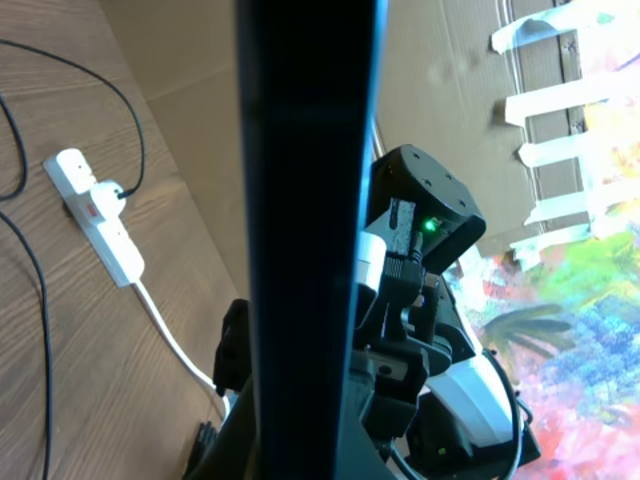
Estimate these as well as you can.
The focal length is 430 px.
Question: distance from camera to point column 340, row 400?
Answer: About 58 mm.

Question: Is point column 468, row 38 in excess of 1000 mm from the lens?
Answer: No.

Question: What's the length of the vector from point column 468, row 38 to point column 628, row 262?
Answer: About 667 mm.

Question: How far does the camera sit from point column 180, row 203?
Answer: About 922 mm.

